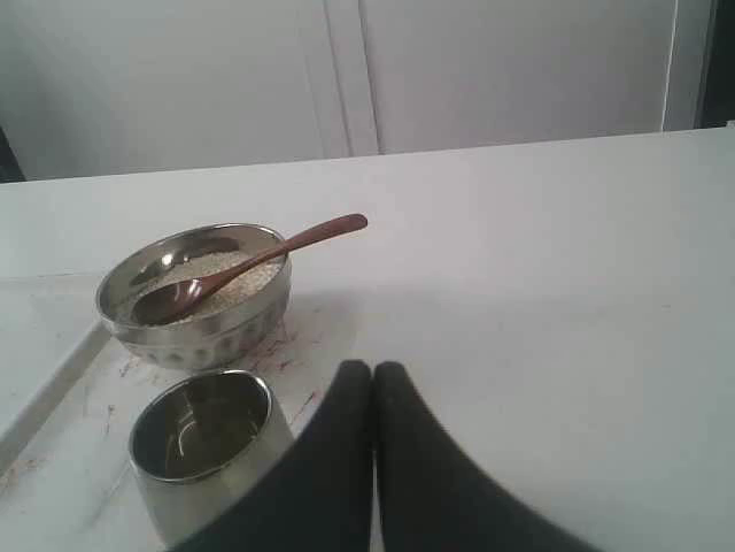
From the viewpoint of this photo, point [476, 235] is 0.529 m away.
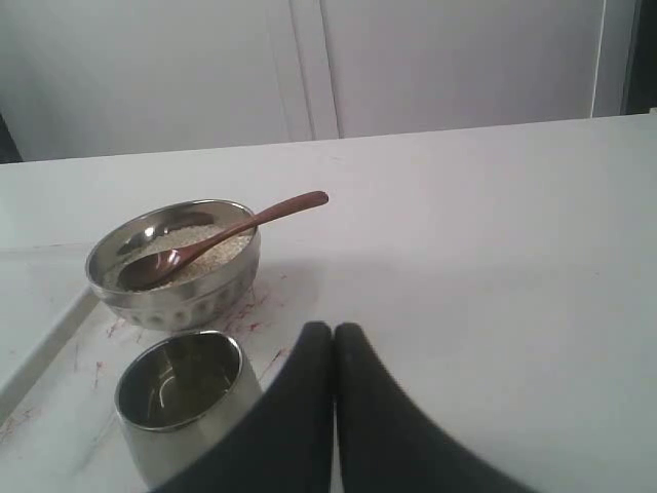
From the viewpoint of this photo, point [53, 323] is 0.441 m away.
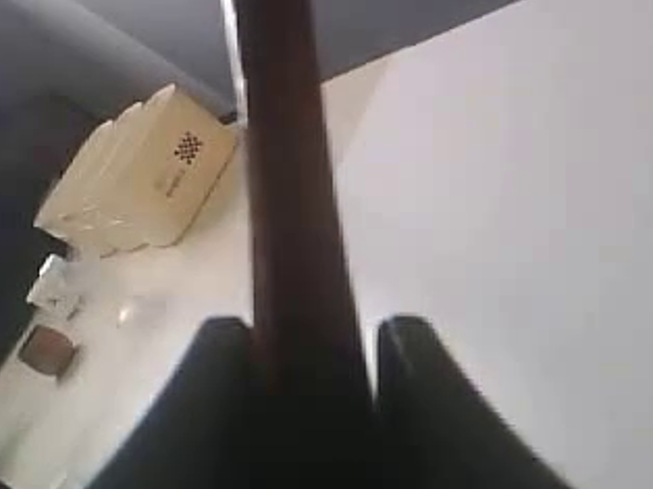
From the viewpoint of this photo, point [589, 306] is 0.718 m away.
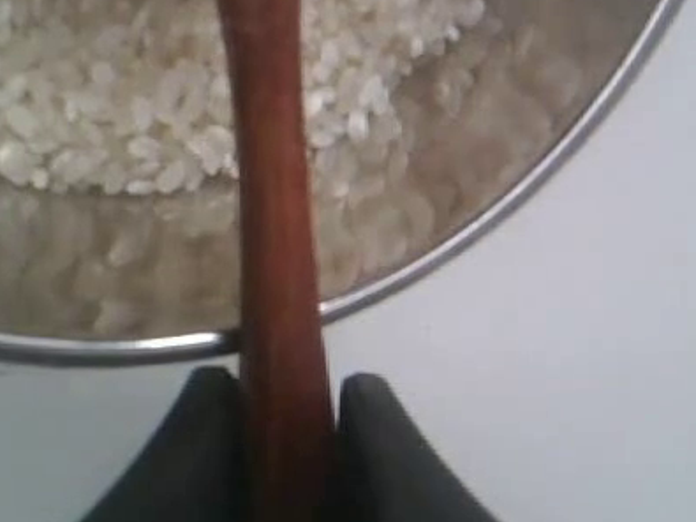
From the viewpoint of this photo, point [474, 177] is 0.119 m away.
